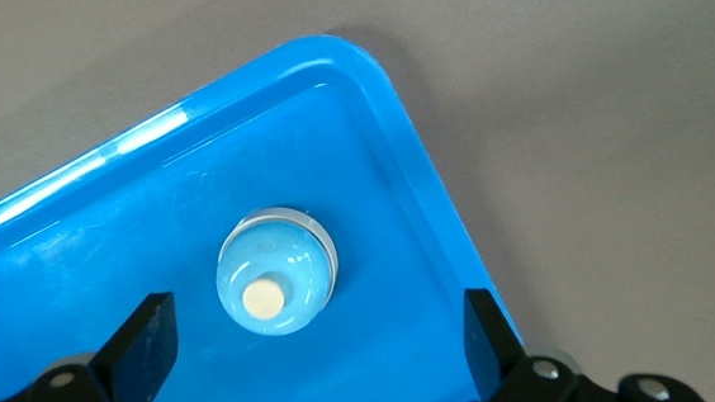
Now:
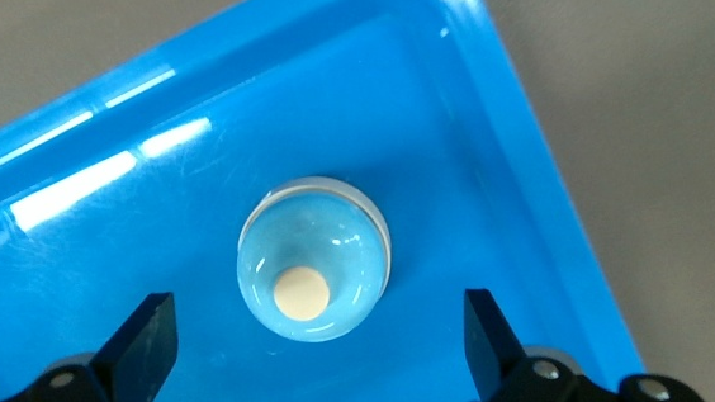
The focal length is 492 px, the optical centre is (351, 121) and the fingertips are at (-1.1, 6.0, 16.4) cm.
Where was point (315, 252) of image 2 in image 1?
[274, 267]
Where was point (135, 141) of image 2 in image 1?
[137, 182]
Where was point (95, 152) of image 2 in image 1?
[106, 192]
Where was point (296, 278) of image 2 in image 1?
[258, 288]
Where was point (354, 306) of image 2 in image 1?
[306, 306]
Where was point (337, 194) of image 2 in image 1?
[292, 222]
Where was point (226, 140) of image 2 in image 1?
[206, 180]
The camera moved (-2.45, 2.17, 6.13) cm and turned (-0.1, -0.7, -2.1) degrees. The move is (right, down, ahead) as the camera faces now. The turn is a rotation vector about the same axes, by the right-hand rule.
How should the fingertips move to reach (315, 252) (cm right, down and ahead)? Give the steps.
In image 1: (274, 267)
Lens distortion: small
Corrected for the turn = (274, 267) rotated by (0.1, 0.7, 2.1) degrees = (275, 263)
Shift in x = 275 - 315 = -40 px
Pixels from centre = 275 - 351 = -76 px
Depth = (focal length · move right - pixels from centre · move ahead) / shift = (492 · (-2.45) - (-76) · 6.13) / (-40) = (-1205.4 - (-465.88)) / (-40) = -739.52 / (-40) = 18.5 cm
Right of the camera = (x - centre x) · depth / focal length = (315 - 351) · 18.5 / 492 = -1.4 cm
Down from the camera = (y - centre y) · depth / focal length = (252 - 121) · 18.5 / 492 = 4.9 cm
Offset = (right, down, depth) - fingertips = (-1.4, 4.9, 18.5) - (-1.1, 6.0, 16.4) = (-0.3, -1.1, 2.1) cm
If I closed now, would that point be between the fingertips? no
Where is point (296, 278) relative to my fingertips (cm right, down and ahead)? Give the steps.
In image 1: (258, 288)
Lens distortion: small
Corrected for the turn = (258, 288) rotated by (0.1, 0.7, 2.1) degrees = (258, 283)
Shift in x = 258 - 296 = -38 px
Pixels from centre = 258 - 351 = -93 px
Depth = (focal length · move right - pixels from centre · move ahead) / shift = (492 · (-2.45) - (-93) · 6.13) / (-38) = (-1205.4 - (-570.09)) / (-38) = -635.31 / (-38) = 16.7 cm
Right of the camera = (x - centre x) · depth / focal length = (296 - 351) · 16.7 / 492 = -1.9 cm
Down from the camera = (y - centre y) · depth / focal length = (278 - 121) · 16.7 / 492 = 5.3 cm
Offset = (right, down, depth) - fingertips = (-1.9, 5.3, 16.7) - (-1.1, 6.0, 16.4) = (-0.8, -0.7, 0.3) cm
If I closed now, would that point be between the fingertips? yes
